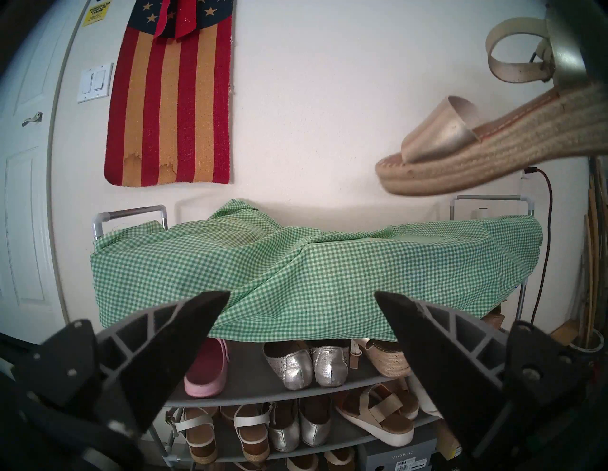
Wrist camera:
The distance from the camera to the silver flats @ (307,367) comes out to 402 mm.
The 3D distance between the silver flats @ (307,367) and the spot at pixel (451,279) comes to 288 mm.
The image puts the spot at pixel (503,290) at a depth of 380 mm.
